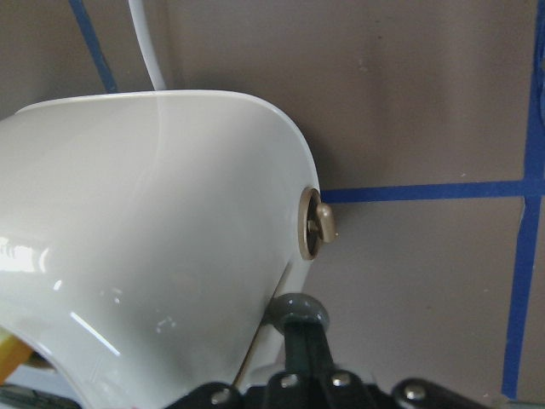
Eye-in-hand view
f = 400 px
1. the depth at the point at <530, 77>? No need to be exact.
roughly 18 centimeters
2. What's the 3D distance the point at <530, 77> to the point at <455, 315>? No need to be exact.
roughly 16 centimeters
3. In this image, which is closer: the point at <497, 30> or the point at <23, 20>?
the point at <497, 30>
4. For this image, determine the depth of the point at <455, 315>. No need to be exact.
roughly 27 centimeters
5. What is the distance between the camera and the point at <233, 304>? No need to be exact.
roughly 15 centimeters
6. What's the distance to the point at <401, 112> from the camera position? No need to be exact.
roughly 21 centimeters
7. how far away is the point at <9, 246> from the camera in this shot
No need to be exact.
roughly 12 centimeters
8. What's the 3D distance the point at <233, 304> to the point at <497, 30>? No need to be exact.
roughly 17 centimeters
